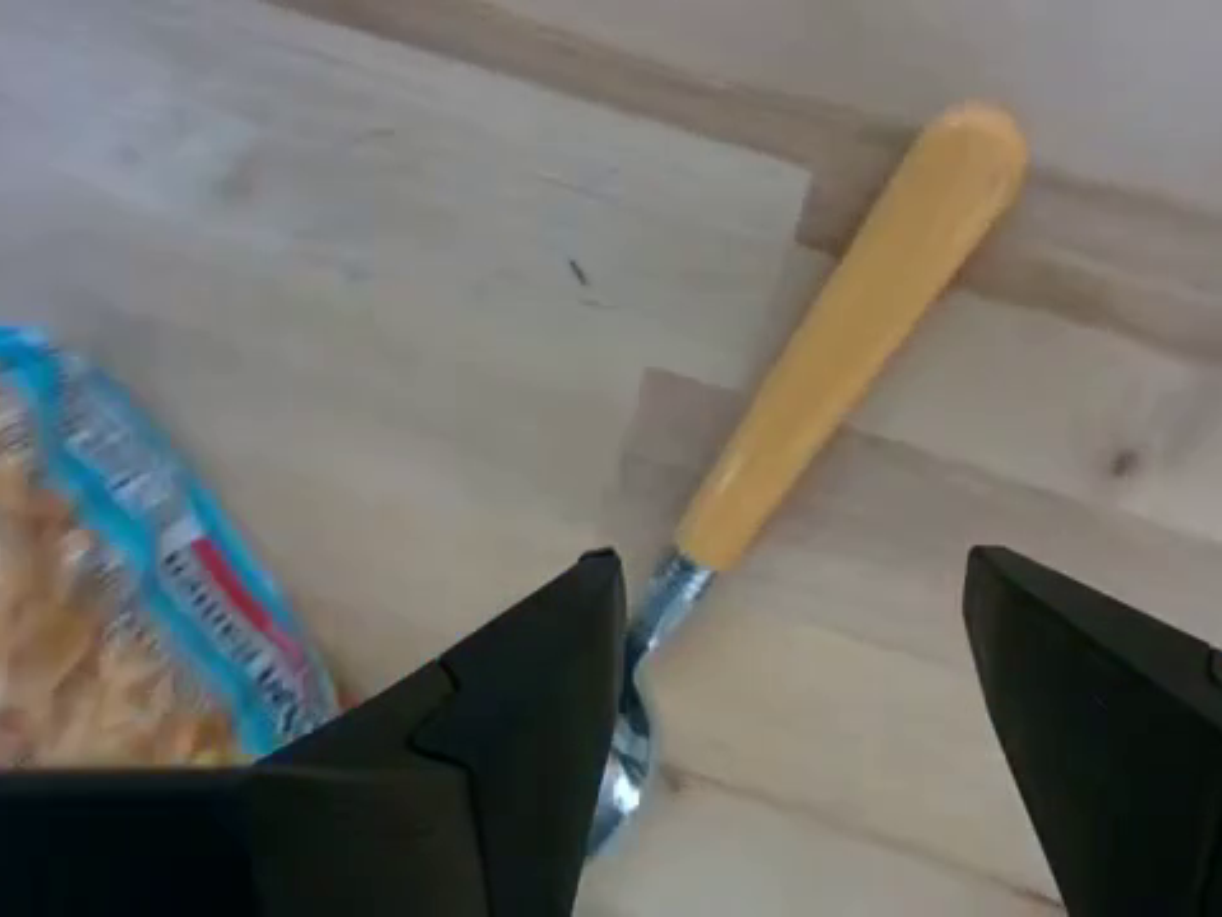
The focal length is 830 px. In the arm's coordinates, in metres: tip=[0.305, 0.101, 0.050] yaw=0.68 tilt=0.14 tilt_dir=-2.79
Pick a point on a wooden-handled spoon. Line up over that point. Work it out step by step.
Wooden-handled spoon: pixel (846, 345)
Spot straight below the gripper: (830, 454)
Offset right in the picture: about 0.002 m
Offset up in the picture: about 0.024 m
Picture right, in the arm's axes = (cos(yaw), sin(yaw)) = (cos(0.68), sin(0.68)) = (0.778, 0.629)
Picture up, in the arm's axes = (-sin(yaw), cos(yaw)) = (-0.629, 0.778)
Move = offset right * picture right + offset up * picture up = 0.002 * (0.778, 0.629) + 0.024 * (-0.629, 0.778) = (-0.014, 0.020) m
Target = tip + move = (0.305, 0.101) + (-0.014, 0.020) = (0.291, 0.121) m
Length of the move = sqrt((-0.014)^2 + 0.020^2) = 0.024 m
Lined up before the move (within 0.02 m)? 0.024 >= 0.02, so no
